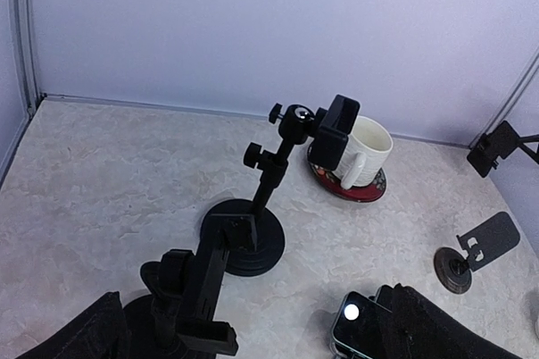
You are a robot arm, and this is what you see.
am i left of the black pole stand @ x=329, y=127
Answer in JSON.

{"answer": true}

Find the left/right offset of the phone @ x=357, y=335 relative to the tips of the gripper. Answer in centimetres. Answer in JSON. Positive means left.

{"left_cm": -11.4}

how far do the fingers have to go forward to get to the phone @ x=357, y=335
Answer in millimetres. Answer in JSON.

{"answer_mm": 118}

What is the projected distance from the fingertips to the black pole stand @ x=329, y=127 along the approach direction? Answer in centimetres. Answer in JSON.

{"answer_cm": 15.8}

